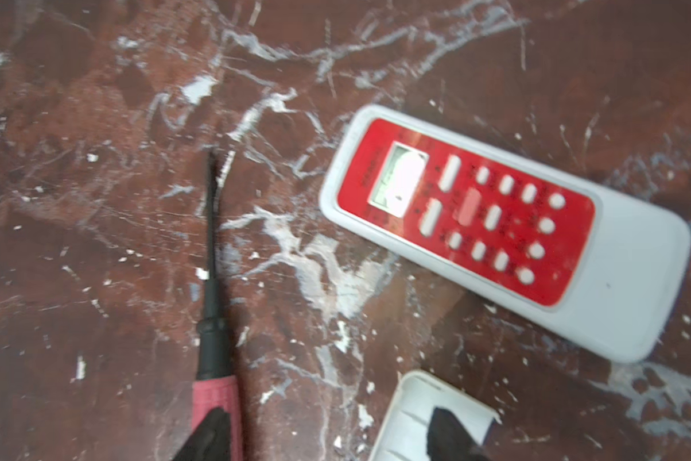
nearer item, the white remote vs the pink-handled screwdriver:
The white remote.
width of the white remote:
53 millimetres.
